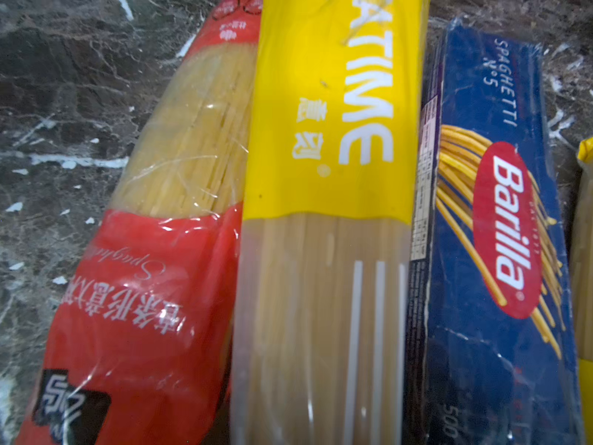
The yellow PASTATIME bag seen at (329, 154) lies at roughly 8.0 cm from the camera.
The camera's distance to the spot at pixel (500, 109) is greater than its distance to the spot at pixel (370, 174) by 5.8 cm.
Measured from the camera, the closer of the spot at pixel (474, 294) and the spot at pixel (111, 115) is the spot at pixel (474, 294).
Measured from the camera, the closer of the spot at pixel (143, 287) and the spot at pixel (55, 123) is the spot at pixel (143, 287).
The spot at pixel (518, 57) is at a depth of 15.6 cm.
